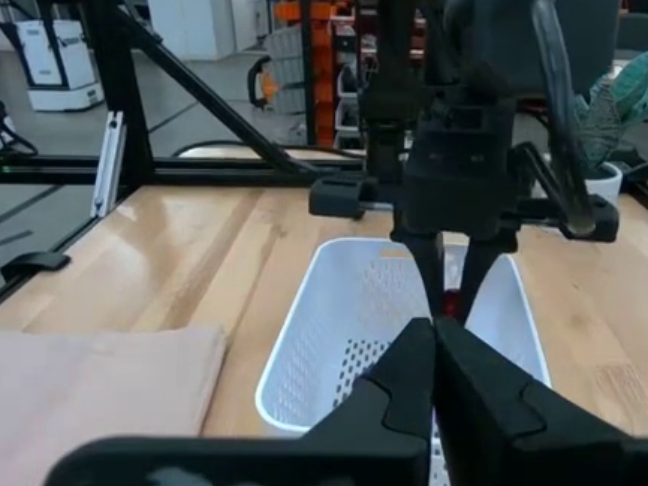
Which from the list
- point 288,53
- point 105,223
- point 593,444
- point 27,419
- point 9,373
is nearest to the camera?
point 593,444

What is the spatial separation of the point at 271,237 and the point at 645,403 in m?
0.430

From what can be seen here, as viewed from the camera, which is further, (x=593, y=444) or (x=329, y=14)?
(x=329, y=14)

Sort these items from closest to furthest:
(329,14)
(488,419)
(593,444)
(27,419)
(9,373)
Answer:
(593,444) → (488,419) → (27,419) → (9,373) → (329,14)

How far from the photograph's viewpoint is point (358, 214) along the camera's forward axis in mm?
316

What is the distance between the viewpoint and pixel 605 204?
262 mm

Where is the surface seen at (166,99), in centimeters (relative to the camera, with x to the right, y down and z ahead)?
(-148.7, -137.8, 488.6)

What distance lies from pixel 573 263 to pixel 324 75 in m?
2.655

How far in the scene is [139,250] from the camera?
0.589m

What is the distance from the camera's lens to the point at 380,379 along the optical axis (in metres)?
0.072

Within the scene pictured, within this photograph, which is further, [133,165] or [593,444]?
[133,165]

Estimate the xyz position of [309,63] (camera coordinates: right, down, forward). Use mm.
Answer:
(-79, -1063, 2918)

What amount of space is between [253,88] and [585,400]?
15.971 feet

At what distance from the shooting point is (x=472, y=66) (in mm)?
206

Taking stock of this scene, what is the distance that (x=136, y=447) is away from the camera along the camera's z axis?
36 mm

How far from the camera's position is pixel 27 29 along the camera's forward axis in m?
4.800

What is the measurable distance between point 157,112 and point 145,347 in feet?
14.565

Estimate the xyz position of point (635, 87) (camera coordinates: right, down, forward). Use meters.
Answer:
(0.347, -0.175, 0.502)

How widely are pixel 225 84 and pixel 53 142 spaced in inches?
72.67

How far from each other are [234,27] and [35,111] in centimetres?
221.9

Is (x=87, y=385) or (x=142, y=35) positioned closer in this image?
(x=87, y=385)

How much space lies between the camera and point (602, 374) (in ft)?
1.196

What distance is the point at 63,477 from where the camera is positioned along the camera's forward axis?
0.037 m
